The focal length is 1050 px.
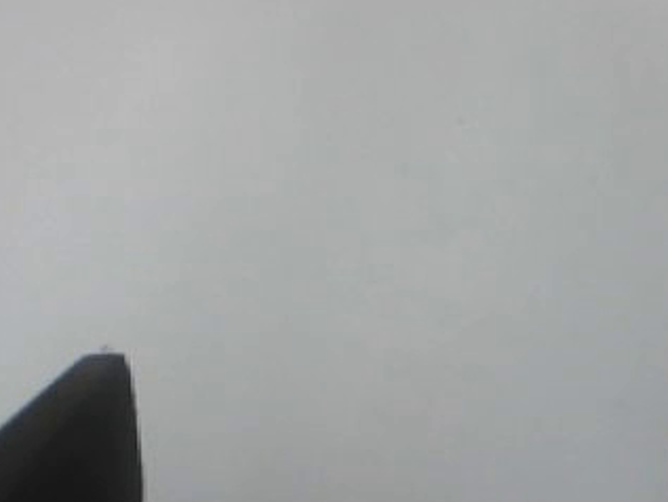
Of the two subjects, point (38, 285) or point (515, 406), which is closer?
point (515, 406)

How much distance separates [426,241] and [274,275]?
2.19 inches

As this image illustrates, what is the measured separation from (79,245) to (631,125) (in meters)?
0.20

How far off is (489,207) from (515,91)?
38 millimetres

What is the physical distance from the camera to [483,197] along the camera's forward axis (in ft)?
1.09

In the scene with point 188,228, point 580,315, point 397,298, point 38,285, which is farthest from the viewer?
point 38,285

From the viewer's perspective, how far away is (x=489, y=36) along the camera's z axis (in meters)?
0.33

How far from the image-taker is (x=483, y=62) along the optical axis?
1.080 ft

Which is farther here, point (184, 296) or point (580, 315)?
point (184, 296)

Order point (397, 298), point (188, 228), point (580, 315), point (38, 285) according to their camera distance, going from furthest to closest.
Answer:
point (38, 285), point (188, 228), point (397, 298), point (580, 315)

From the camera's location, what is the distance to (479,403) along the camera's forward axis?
0.34 meters

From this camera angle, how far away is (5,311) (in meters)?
0.41

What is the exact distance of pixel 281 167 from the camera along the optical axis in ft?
1.18

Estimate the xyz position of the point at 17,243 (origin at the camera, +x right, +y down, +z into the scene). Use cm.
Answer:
(-11.7, -0.3, 40.3)

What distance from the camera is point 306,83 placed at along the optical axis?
353mm

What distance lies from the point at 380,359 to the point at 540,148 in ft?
0.29

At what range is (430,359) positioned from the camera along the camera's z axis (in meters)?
0.34

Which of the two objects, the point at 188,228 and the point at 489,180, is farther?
the point at 188,228

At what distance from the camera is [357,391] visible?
355 millimetres

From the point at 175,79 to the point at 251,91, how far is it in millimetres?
30

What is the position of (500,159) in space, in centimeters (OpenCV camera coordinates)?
(5.3, -2.9, 33.0)

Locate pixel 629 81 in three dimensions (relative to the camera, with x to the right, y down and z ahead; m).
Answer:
(0.090, -0.051, 0.313)

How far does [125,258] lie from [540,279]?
150 millimetres
